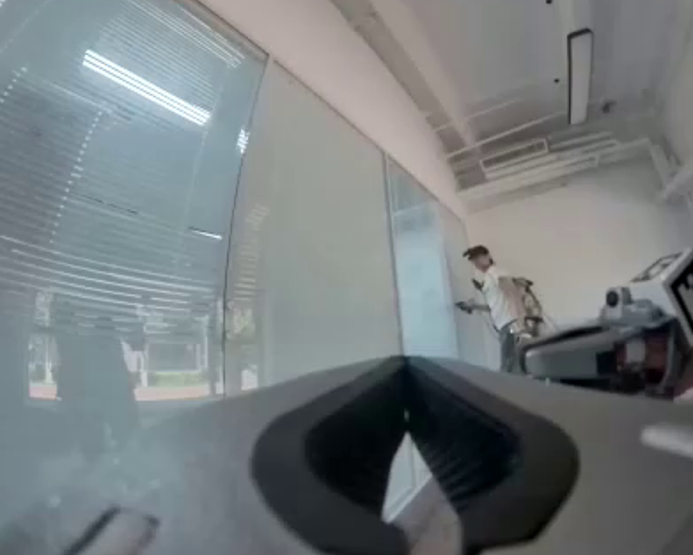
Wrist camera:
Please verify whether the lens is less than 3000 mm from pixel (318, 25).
Yes.
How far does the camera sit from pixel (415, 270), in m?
Around 1.902 m.
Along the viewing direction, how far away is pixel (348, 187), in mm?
1416 mm from the camera.
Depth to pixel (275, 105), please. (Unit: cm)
105.6 cm.
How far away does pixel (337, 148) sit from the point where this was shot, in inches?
It's 54.7 in away.
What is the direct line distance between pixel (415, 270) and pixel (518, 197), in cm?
About 244.0 cm, straight-line.
